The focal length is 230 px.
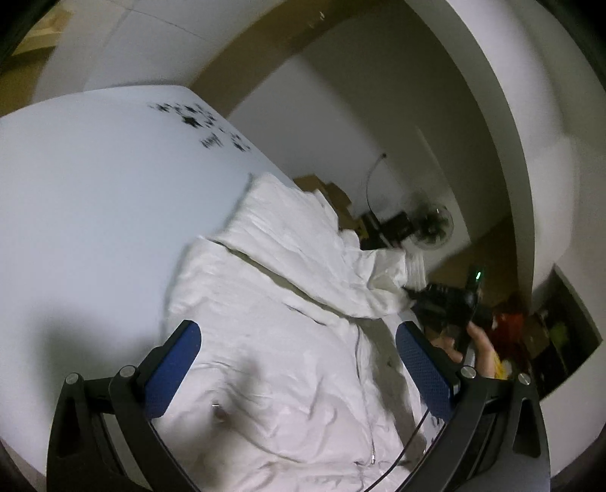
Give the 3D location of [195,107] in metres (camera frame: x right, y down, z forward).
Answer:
(-0.275, -0.397, 0.492)

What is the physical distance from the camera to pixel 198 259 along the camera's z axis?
22.6 centimetres

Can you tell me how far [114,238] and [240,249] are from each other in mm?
145

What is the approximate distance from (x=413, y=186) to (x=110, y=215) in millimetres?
2300

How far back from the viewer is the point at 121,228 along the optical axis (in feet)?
0.623

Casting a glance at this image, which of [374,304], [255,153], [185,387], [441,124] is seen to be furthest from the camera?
[441,124]

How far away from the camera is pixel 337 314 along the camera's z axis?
373mm

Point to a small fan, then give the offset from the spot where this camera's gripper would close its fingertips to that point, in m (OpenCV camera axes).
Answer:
[435, 226], offset (1.223, -0.289, 1.692)

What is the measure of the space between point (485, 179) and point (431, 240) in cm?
104.8

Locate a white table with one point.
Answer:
[94, 226]

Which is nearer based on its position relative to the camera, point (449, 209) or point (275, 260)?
point (275, 260)

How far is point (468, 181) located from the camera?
73.73 inches

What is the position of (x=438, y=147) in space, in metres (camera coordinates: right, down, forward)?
(1.298, -0.997, 1.717)

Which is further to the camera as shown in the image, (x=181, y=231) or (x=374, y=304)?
(x=374, y=304)

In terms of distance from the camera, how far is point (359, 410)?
259 millimetres

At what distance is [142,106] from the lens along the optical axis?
0.304m

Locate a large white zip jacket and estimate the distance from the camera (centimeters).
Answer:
[287,340], 24.7 centimeters

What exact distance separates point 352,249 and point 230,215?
40.4 cm

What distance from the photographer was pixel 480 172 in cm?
178.9

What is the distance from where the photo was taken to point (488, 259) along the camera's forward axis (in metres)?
2.061
